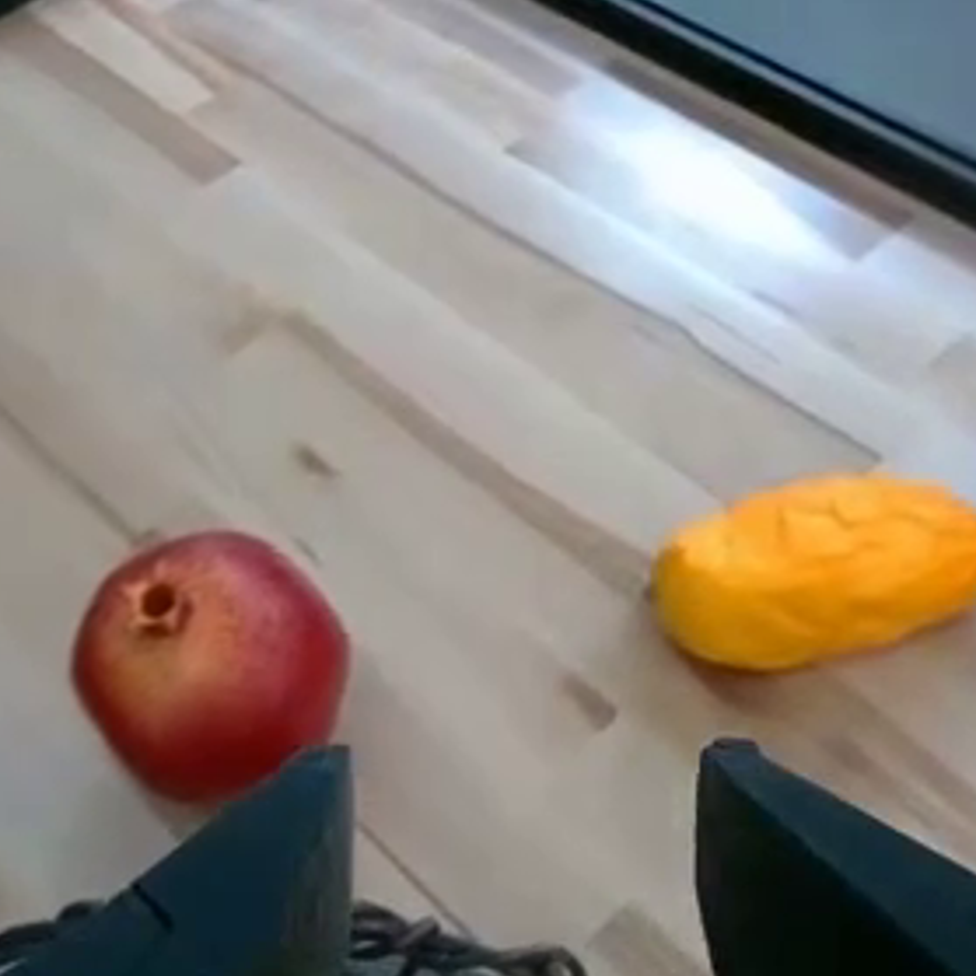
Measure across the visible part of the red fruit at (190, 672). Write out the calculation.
Physical size ~ 7.1 cm
Opposite edges: (103, 728), (319, 591)
Size in the image = sqrt((319 - 103)**2 + (728 - 591)**2) = 256 px
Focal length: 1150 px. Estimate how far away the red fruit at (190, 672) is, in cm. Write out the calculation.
Depth = focal length * physical size / size in the image = 1150 * 7.1 / 256 = 31.9 cm
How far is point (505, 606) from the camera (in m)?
0.40
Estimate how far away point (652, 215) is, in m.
0.50
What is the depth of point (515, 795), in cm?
36.5
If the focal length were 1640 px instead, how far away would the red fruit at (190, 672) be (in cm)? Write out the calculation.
Depth = focal length * physical size / size in the image = 1640 * 7.1 / 256 = 45.5 cm
